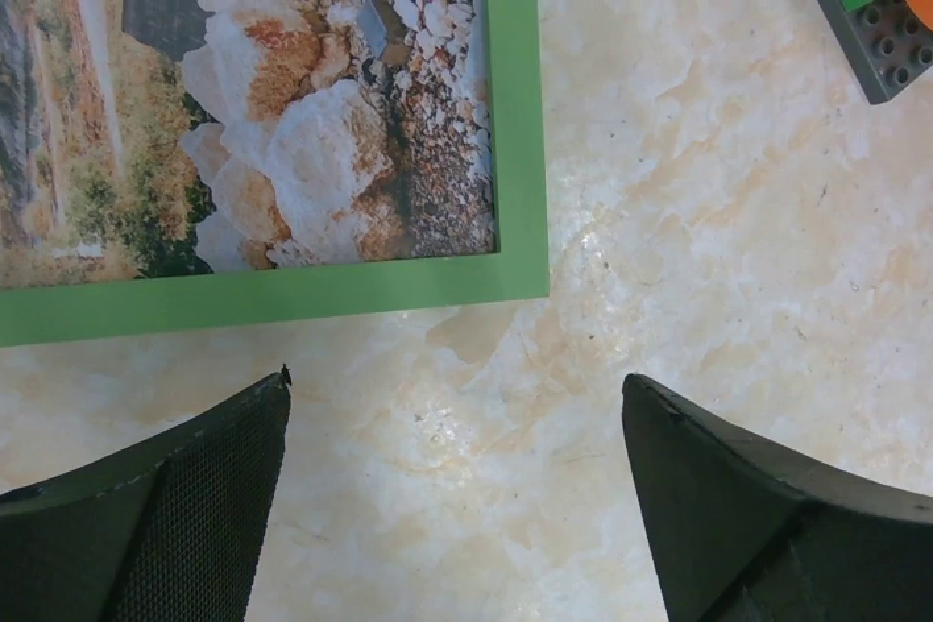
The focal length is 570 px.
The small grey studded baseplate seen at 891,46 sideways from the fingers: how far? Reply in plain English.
The left/right displacement of the small grey studded baseplate seen at 891,46 relative to the tool tip is 8.1in right.

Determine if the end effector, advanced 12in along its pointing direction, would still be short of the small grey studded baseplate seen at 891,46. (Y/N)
N

